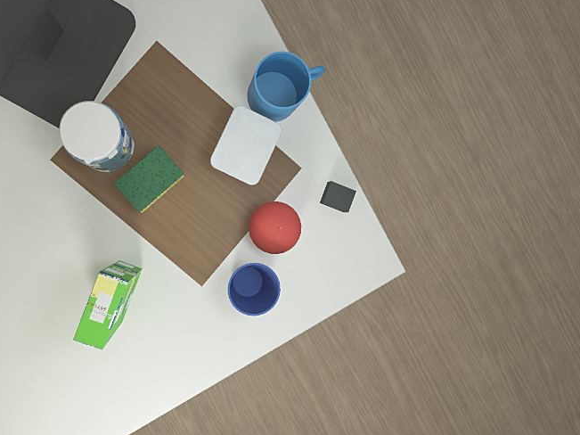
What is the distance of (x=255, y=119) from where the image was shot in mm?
770

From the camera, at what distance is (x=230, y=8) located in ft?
2.725

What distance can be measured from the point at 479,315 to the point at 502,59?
0.828m

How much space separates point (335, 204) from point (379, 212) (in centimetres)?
80.9

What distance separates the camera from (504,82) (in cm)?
169.9

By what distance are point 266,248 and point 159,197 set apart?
0.193 meters

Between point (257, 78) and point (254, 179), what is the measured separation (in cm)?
18.3

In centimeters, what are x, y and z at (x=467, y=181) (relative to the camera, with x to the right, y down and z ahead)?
(56.5, -11.5, 167.3)

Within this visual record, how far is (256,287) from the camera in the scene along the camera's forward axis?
32.76 inches

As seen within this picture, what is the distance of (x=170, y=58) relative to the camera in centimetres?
81.2

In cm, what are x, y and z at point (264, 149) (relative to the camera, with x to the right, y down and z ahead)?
(-4.0, -10.4, 77.2)

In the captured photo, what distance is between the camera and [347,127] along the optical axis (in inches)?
62.99

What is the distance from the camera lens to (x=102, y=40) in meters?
0.782

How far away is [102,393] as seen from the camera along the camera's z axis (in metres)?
0.789

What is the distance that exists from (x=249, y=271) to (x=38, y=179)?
36.6 cm

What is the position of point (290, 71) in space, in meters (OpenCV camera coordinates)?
(-0.001, -0.233, 0.815)

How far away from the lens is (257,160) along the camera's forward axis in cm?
77.0

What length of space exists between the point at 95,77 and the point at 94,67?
17 mm
